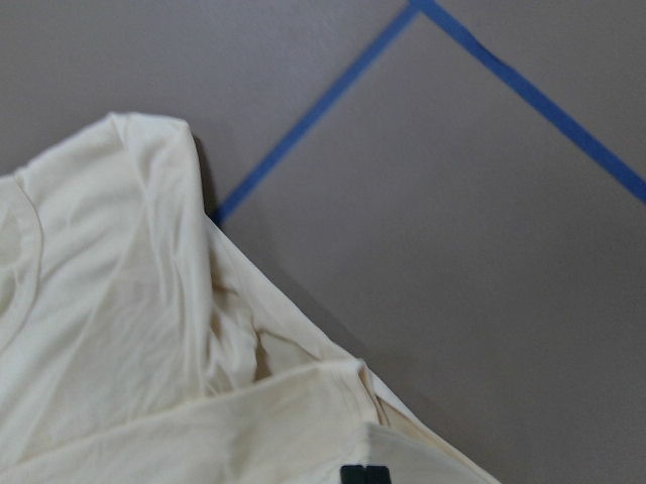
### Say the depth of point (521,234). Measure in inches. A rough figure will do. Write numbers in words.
Eleven inches.

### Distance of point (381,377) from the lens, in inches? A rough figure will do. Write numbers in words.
Eleven inches.

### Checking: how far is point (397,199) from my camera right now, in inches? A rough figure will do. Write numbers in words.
Eleven inches.

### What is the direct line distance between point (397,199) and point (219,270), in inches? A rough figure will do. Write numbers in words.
Five inches.

